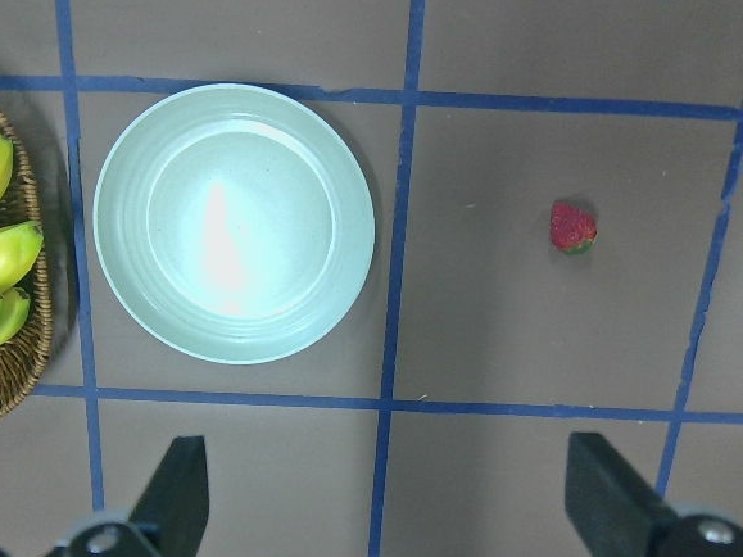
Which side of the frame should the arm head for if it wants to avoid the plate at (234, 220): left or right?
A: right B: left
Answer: A
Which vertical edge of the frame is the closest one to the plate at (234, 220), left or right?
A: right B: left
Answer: B
